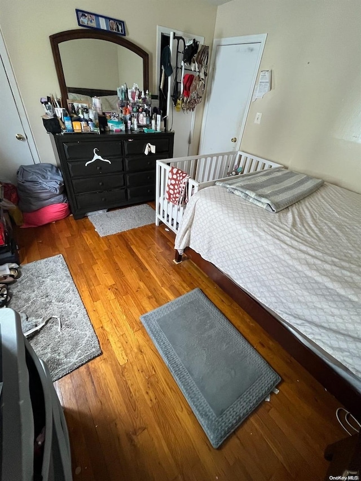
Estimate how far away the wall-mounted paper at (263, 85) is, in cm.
233.6
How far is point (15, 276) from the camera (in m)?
1.75
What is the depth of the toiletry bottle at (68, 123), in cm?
208.0
